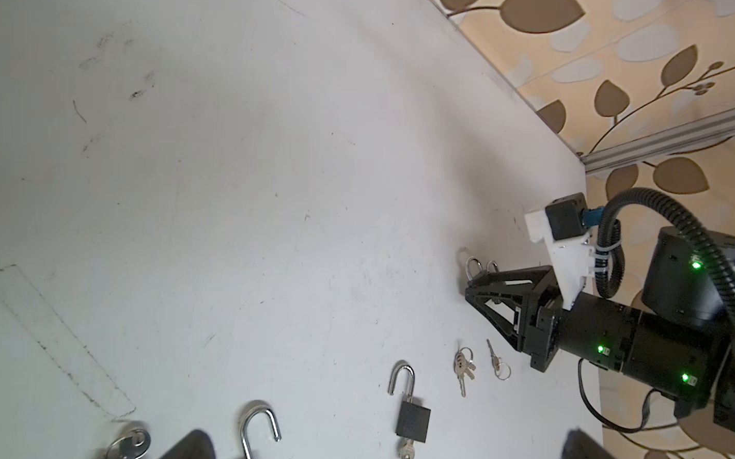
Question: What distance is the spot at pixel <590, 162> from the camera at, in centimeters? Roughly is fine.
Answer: 78 centimeters

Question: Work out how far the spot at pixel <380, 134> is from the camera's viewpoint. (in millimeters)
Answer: 358 millimeters

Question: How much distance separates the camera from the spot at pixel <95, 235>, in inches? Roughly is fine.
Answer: 8 inches

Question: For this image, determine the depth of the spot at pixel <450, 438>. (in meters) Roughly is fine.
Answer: 0.35 meters

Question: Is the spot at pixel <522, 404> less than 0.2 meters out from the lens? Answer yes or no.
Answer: no

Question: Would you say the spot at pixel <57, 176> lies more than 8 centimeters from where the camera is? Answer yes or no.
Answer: yes

